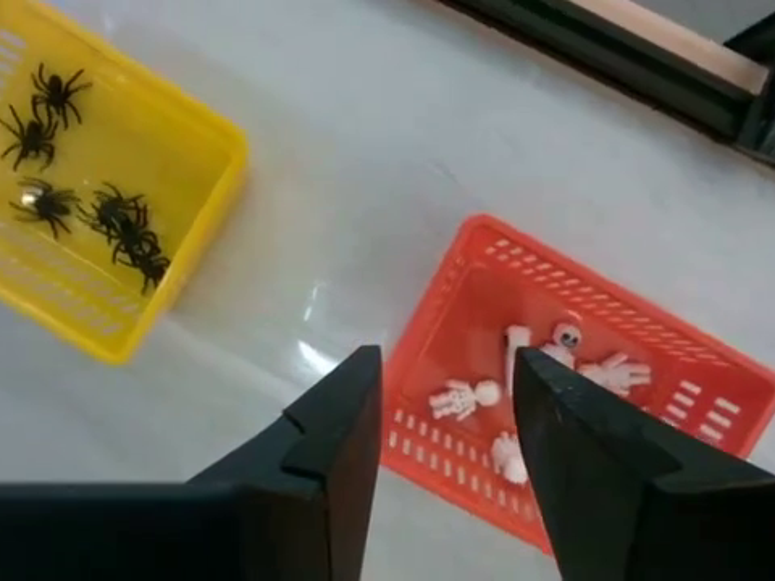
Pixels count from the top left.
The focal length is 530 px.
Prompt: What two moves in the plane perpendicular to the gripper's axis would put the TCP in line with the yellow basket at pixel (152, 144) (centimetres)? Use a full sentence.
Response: In the plane perpendicular to the gripper's axis, the tool must move to align with the yellow basket at pixel (152, 144) by 14.0 centimeters to the left and 3.2 centimeters up.

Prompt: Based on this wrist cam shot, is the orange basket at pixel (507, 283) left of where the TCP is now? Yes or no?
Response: No.

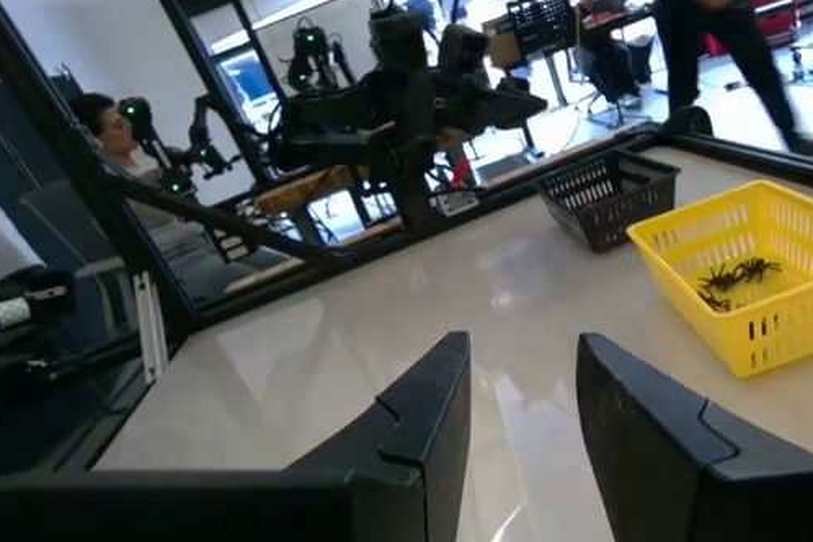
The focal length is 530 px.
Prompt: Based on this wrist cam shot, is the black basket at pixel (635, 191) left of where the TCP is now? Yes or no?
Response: No.

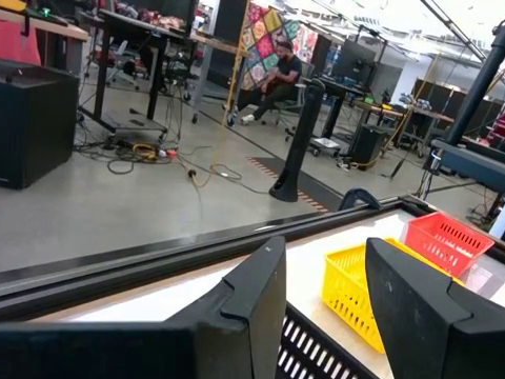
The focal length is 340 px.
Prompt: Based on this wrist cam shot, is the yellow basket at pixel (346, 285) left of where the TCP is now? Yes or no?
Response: No.

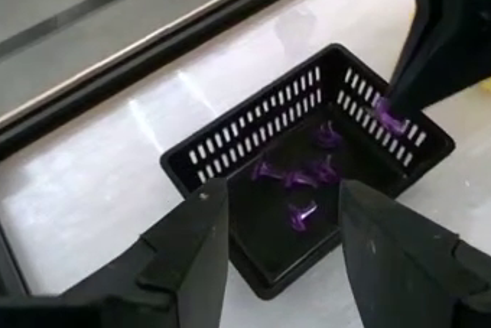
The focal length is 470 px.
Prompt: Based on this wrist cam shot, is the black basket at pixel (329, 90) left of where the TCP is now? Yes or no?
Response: No.

